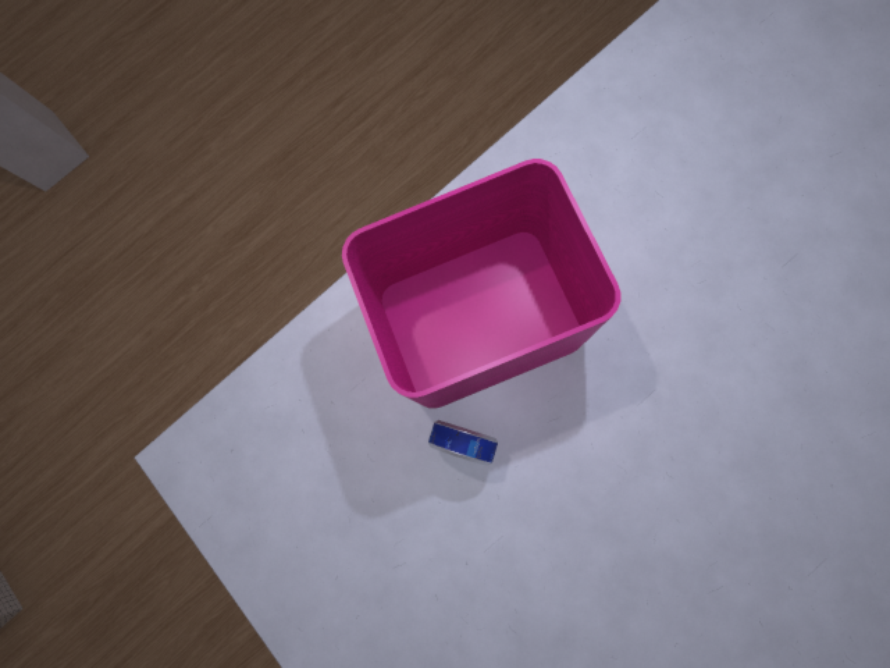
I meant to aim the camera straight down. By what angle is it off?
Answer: 13°
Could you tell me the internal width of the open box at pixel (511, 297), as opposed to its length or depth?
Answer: 0.19 m
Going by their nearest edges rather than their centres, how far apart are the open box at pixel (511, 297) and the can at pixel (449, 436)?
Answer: 0.02 m
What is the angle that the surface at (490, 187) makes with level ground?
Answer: 89°
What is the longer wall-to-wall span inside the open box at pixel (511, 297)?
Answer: 0.24 m
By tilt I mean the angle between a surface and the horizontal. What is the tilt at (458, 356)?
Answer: 0°
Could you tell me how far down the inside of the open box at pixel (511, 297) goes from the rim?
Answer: 0.19 m
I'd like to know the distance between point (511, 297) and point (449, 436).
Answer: 0.22 m
